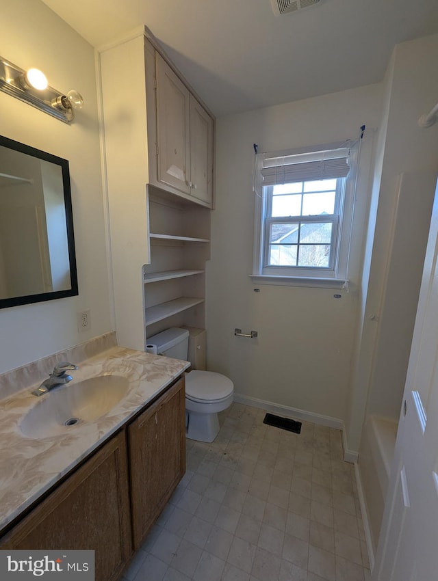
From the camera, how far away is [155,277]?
1.64 m

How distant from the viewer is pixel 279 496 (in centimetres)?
147

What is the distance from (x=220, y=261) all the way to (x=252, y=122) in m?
1.15

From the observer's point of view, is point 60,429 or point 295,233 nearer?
point 60,429

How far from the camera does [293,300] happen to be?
201 cm

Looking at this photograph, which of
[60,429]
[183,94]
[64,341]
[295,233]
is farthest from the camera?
[295,233]

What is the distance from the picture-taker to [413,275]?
1.38 metres

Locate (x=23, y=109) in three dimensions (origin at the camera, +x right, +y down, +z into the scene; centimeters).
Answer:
(-85, -79, 105)

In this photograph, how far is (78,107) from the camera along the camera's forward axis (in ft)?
3.74

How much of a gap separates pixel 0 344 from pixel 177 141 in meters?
1.47

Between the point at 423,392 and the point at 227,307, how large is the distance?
1.64 metres

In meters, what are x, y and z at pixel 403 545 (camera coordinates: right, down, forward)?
(0.53, 0.73, 0.69)

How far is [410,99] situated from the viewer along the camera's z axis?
1.32 metres

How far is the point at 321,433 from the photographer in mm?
1965

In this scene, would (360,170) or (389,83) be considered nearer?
(389,83)

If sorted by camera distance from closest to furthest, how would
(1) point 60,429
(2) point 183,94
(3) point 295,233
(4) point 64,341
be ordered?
(1) point 60,429, (4) point 64,341, (2) point 183,94, (3) point 295,233

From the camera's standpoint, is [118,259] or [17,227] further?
[118,259]

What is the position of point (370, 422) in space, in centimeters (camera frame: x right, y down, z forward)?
(97, 84, 154)

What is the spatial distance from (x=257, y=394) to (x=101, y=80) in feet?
8.39

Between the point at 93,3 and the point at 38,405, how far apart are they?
1.80 m

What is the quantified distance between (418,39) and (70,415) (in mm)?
2597

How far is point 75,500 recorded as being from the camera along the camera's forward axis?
30.4 inches

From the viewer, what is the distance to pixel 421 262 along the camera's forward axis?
1.37 m
